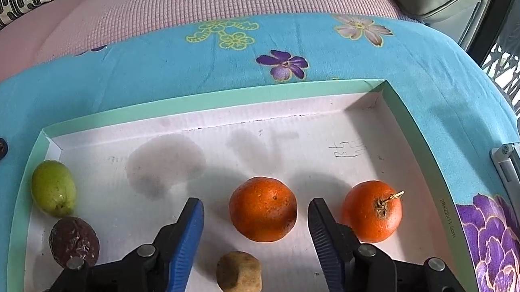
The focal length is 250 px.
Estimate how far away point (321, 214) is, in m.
0.097
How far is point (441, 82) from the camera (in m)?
0.210
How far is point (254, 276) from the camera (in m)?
0.104
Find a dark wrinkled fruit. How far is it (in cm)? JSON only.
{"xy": [73, 236], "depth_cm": 10.5}
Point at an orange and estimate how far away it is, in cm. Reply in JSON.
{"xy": [263, 207], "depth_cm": 11.6}
